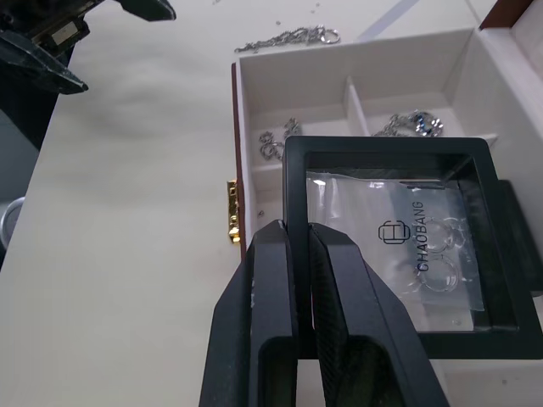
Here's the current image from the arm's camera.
From the lens, point (234, 48) is about 12.4in away.
Of point (484, 242) and point (523, 204), the one farther from the camera is point (523, 204).
Relative to the camera, point (48, 148) sits at a depth of 10.9in.
From the lens, point (464, 293) is about 4.0in away.
The actual distance between the black display case @ (399, 242) and point (464, 293) is close to 1.0in.
The distance from the camera to point (525, 37) is 8.2in.
